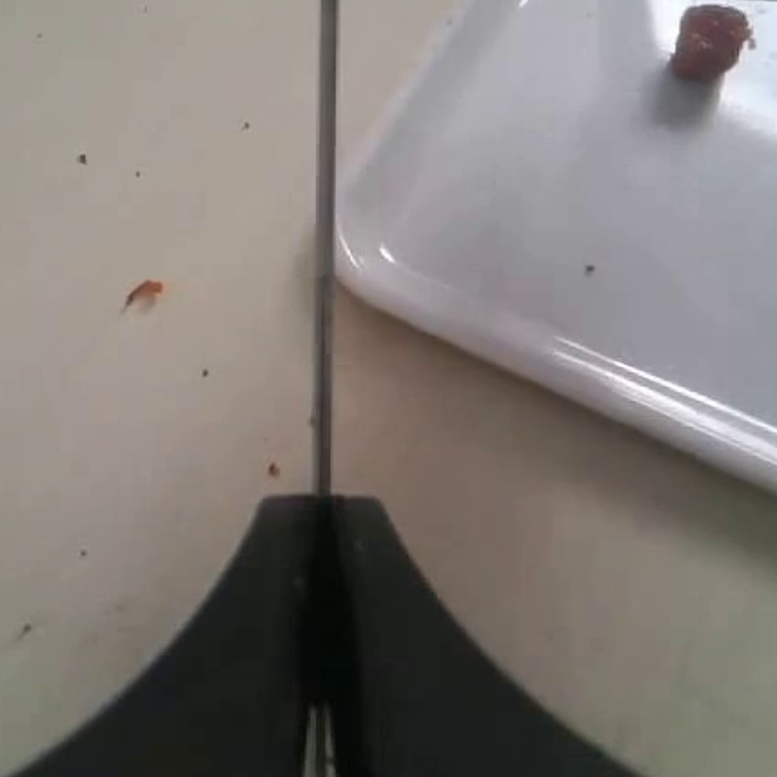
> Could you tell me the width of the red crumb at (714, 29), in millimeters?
I'd say 18mm.
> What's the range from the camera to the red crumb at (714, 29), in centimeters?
26.9cm from the camera.
